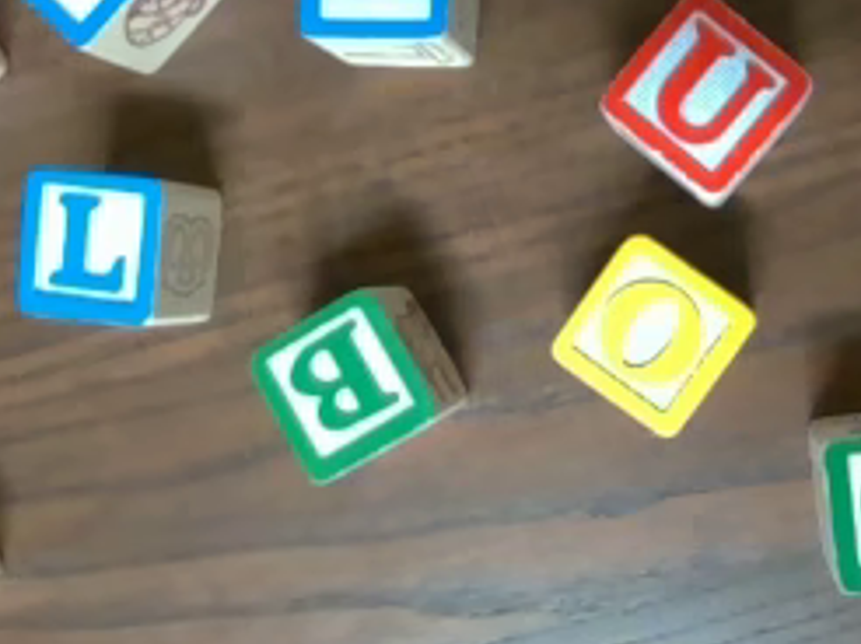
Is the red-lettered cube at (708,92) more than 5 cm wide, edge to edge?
no
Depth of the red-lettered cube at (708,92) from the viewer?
21.8 cm
